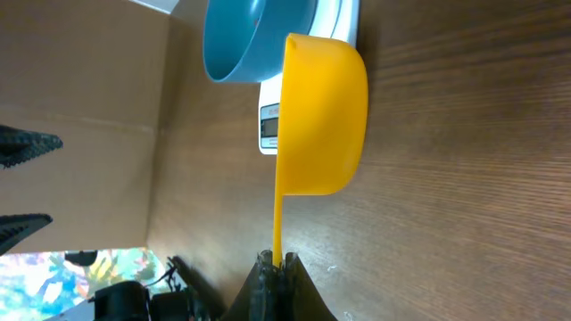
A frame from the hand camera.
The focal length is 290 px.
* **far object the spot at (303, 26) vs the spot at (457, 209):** spot at (303, 26)
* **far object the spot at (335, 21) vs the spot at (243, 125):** spot at (243, 125)
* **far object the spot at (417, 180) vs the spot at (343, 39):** spot at (343, 39)
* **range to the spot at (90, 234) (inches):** 36
